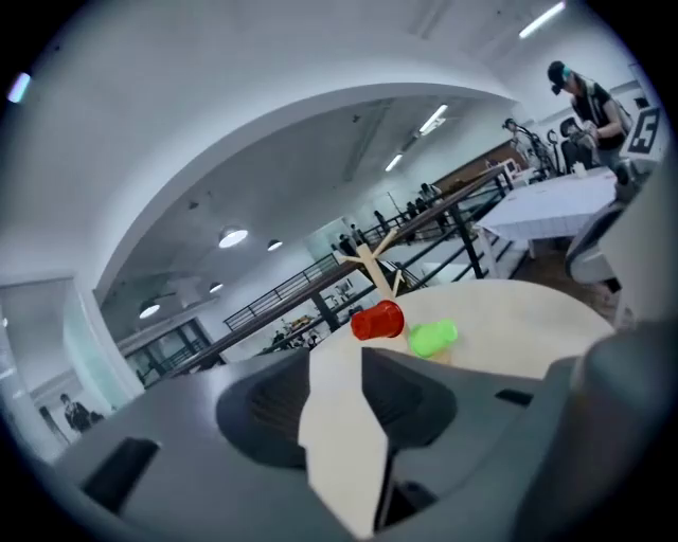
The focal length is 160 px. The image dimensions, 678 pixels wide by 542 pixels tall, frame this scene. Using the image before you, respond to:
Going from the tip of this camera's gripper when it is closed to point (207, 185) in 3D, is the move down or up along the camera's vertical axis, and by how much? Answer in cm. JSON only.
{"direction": "up", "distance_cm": 156.8}

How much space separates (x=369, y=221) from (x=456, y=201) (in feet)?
19.574

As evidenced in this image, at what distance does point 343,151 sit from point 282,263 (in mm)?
4538

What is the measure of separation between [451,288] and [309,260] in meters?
6.311

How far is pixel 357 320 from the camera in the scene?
26.1 cm

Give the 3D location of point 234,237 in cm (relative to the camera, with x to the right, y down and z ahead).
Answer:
(-164.7, -53.1, 230.8)

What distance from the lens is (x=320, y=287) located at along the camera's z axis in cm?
95.8

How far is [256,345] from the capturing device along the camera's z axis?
582.5 cm

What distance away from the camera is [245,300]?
577.6cm

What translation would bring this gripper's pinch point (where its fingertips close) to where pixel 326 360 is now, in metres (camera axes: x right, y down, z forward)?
(-0.045, 0.295, 0.458)

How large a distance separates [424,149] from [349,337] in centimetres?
745.0

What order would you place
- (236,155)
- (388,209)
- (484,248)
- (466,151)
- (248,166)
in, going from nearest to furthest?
1. (484,248)
2. (236,155)
3. (248,166)
4. (466,151)
5. (388,209)

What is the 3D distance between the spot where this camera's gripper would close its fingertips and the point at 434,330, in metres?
0.226

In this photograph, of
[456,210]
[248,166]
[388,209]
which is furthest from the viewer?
[388,209]

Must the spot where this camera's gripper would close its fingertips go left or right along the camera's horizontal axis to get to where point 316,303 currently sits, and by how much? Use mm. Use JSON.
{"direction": "left", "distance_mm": 134}

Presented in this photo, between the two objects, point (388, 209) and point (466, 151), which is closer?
point (466, 151)

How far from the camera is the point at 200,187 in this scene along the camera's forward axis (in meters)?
2.114

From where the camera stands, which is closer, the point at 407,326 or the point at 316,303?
the point at 407,326

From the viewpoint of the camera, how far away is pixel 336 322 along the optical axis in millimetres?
997

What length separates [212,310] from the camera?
5.313m

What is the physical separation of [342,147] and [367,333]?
16.357ft

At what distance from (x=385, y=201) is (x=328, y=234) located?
2.969 meters

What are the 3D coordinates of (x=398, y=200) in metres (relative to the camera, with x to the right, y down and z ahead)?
(2.785, -3.131, 6.551)

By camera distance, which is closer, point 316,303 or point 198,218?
point 316,303

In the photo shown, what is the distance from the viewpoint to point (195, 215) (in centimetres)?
257.3

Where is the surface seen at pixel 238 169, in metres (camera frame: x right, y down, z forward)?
(-1.830, -1.892, 2.435)

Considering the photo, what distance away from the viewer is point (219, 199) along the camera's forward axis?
9.033 ft
